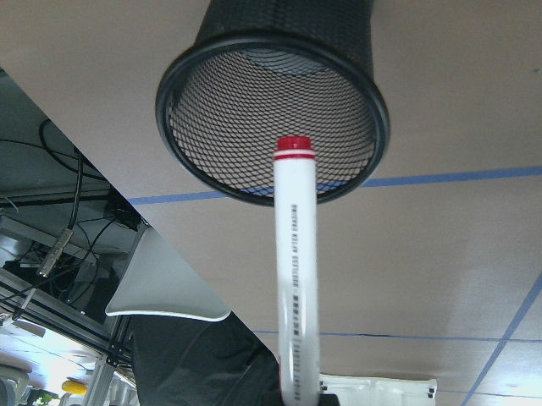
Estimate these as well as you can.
- Is the point at (445, 348) in excess of 20 in from the lens? Return a boolean.
- true
- depth from camera for the point at (304, 383)
Tell me briefly.
- Approximately 5.2 in.
- what depth is the point at (167, 227) at
Tell me briefly.
- 17.0 in or so.
- distance from camera to the point at (355, 178)? Tell me briefly.
- About 6.8 in from the camera.
- Which one's further back, the point at (316, 16) or the point at (44, 84)? Answer in a sentence.
- The point at (44, 84) is the farther one.
